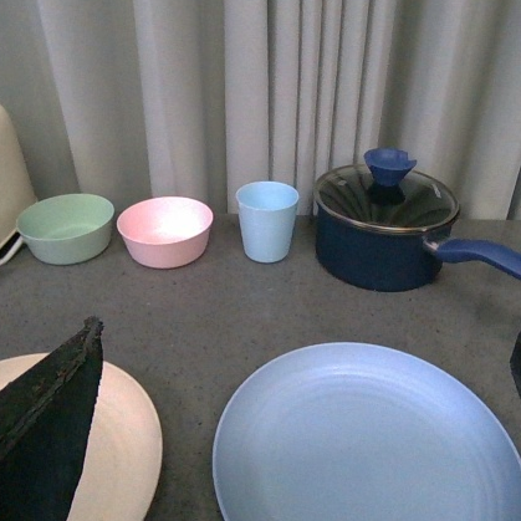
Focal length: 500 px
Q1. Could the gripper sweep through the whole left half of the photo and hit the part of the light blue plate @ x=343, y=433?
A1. no

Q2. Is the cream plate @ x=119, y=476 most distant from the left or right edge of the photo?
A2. right

